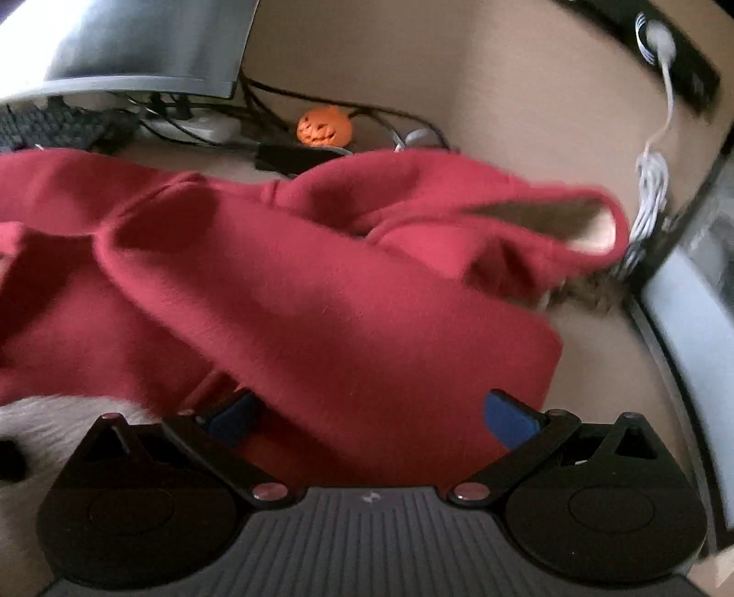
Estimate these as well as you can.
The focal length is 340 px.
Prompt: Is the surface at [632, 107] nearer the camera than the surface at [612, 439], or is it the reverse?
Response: Going with the surface at [612, 439].

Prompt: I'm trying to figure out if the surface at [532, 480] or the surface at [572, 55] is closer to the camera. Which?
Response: I'd say the surface at [532, 480].

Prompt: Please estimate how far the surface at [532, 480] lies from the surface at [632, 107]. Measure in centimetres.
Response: I get 30.7 cm.

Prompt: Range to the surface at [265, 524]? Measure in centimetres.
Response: 4.7 cm.

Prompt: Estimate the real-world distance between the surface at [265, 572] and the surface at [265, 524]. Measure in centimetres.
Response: They're about 1.0 cm apart.

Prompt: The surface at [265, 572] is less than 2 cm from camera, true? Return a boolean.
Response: false

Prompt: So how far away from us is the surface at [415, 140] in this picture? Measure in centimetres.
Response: I'd say 25.0 cm.

